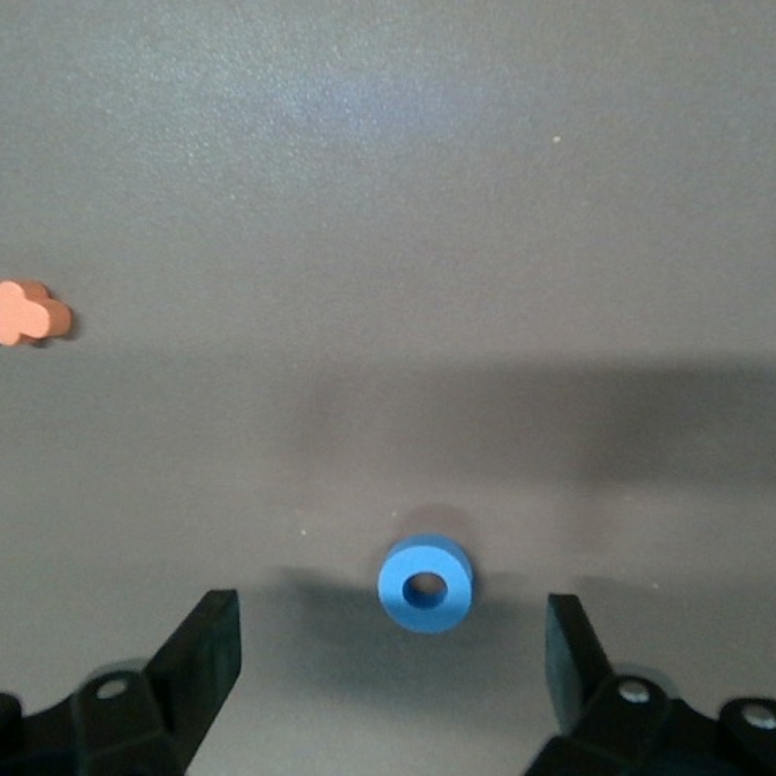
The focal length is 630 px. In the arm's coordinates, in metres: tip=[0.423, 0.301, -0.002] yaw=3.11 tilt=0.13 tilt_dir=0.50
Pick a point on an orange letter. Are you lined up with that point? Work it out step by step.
Orange letter: pixel (2, 312)
Spot straight below the gripper: (397, 618)
Gap right in the image ≈ -0.099 m
Gap up in the image ≈ 0.081 m
Image right, in the arm's axes = (cos(yaw), sin(yaw)) = (cos(3.11), sin(3.11)) = (-1.000, 0.032)
Image up, in the arm's axes = (-sin(yaw), cos(yaw)) = (-0.032, -1.000)
Move = gap right × image right + gap up × image up = -0.099 × (-1.000, 0.032) + 0.081 × (-0.032, -1.000) = (0.096, -0.084) m
New position = tip + move = (0.423, 0.301) + (0.096, -0.084) = (0.519, 0.217) m
Length of the move = √(0.096² + (-0.084)²) = 0.128 m
Lined up (within 0.02 m)? 0.128 ≥ 0.02, so no
